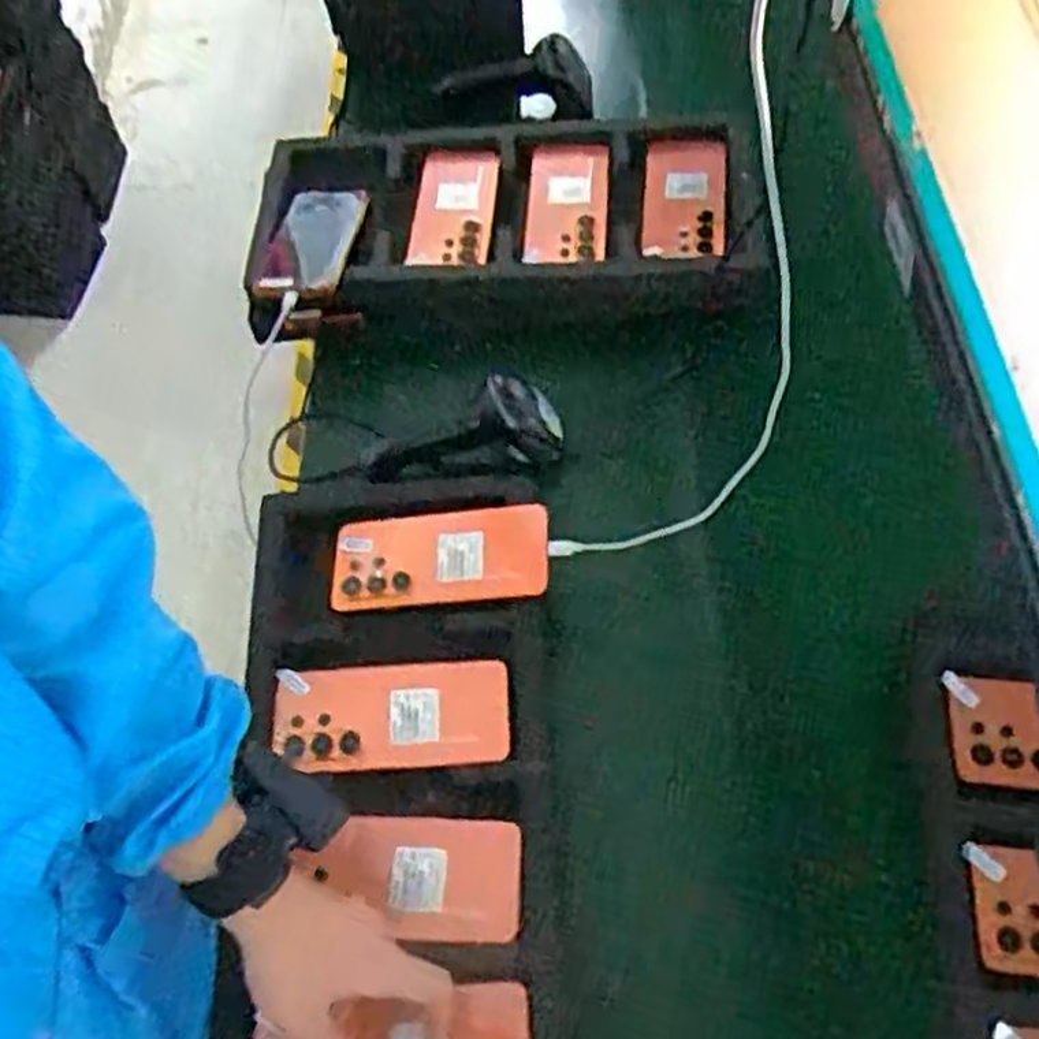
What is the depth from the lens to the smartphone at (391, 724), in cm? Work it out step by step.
Opposite edges: (272, 724), (509, 710)
Physical size across the view ≈ 17.5 cm
Size in the image = √((509 - 272)² + (724 - 710)²) = 237 px
Focal length ≈ 980 px
Distance = focal length × physical size / size in the image = 980 × 17.5 / 237 = 72.4 cm
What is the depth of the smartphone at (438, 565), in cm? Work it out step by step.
Opposite edges: (333, 567), (548, 549)
Physical size across the view ≈ 16.9 cm
Size in the image = √((548 - 333)² + (567 - 549)²) = 216 px
Distance = focal length × physical size / size in the image = 980 × 16.9 / 216 = 76.7 cm
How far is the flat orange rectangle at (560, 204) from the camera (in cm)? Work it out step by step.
Opposite edges: (563, 144), (563, 264)
Physical size across the view ≈ 12.3 cm
Size in the image = 264 - 144 = 120 px
Distance = focal length × physical size / size in the image = 980 × 12.3 / 120 = 100.5 cm
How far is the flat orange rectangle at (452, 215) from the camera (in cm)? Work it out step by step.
Opposite edges: (460, 151), (444, 267)
Physical size across the view ≈ 11.8 cm
Size in the image = √((460 - 444)² + (267 - 151)²) = 117 px
Distance = focal length × physical size / size in the image = 980 × 11.8 / 117 = 98.8 cm
